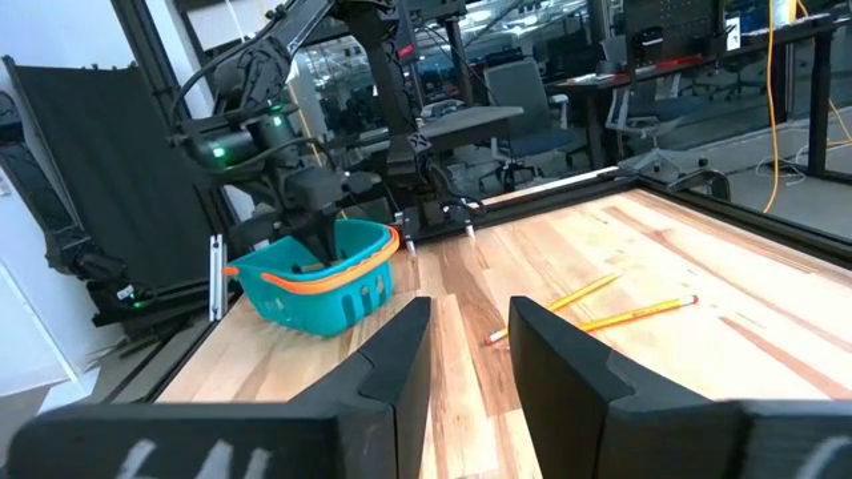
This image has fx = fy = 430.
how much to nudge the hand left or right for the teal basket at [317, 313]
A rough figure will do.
Left 14 centimeters.

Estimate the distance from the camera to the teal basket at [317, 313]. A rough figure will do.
About 50 centimeters.

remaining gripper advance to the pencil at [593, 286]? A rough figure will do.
About 34 centimeters.

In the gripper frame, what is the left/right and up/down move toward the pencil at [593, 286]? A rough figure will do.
Right 17 centimeters, then down 16 centimeters.

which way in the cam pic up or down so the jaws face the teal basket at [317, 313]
Down.

